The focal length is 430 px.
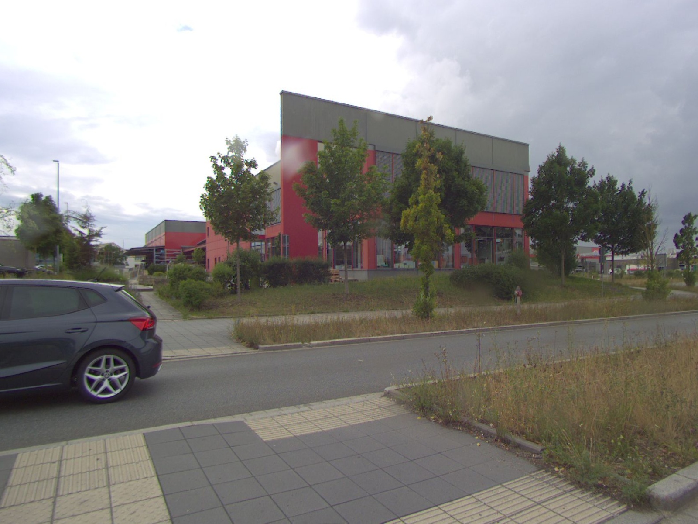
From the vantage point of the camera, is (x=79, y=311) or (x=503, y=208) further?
(x=503, y=208)

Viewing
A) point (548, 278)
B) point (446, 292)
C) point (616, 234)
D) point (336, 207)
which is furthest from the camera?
point (616, 234)

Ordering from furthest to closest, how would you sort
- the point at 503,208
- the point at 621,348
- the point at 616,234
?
the point at 503,208, the point at 616,234, the point at 621,348

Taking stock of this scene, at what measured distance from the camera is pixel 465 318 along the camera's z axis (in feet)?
43.5

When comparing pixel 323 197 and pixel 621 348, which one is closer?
pixel 621 348

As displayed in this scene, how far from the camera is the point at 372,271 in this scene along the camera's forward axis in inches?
1142

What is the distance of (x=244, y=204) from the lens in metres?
16.8

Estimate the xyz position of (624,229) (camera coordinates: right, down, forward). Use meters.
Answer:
(21.93, -2.44, 35.22)

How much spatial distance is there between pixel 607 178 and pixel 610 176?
61 centimetres

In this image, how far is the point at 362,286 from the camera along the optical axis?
71.5ft

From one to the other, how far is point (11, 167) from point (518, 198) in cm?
3544

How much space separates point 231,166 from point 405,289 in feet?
34.9

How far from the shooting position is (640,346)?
7.84 metres

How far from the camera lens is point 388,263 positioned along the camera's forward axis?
30.6 m

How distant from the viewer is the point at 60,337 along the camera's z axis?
182 inches

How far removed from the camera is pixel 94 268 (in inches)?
835

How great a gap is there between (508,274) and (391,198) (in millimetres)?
7897

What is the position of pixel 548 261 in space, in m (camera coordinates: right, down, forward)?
(16.72, -0.06, 36.78)

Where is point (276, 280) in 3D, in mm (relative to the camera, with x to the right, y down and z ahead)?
(-4027, 960, 23745)

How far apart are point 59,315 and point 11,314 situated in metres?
0.67

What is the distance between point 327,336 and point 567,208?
2459 cm

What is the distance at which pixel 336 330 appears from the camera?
10.4 m

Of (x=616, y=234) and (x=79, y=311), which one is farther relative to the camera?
(x=616, y=234)
